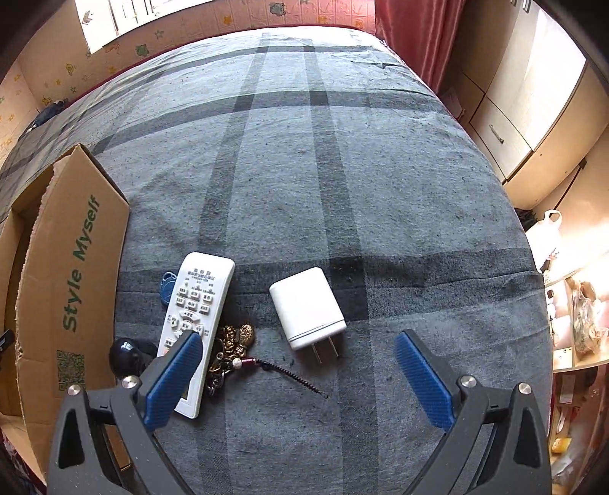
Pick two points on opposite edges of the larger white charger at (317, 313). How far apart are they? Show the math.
Actual size: about 4.2 cm
Edge pixels: (282, 327), (338, 306)
Size in pixels = sqrt((338 - 282)^2 + (327 - 306)^2) = 60 px
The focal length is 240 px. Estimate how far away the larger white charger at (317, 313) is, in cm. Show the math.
Distance from the camera = focal length * actual size / size in pixels = 240 * 4.2 / 60 = 16.8 cm
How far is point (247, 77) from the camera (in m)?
0.34
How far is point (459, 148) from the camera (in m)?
0.24
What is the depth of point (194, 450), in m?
0.13
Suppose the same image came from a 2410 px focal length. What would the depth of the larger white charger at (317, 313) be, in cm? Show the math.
Distance from the camera = focal length * actual size / size in pixels = 2410 * 4.2 / 60 = 168.7 cm
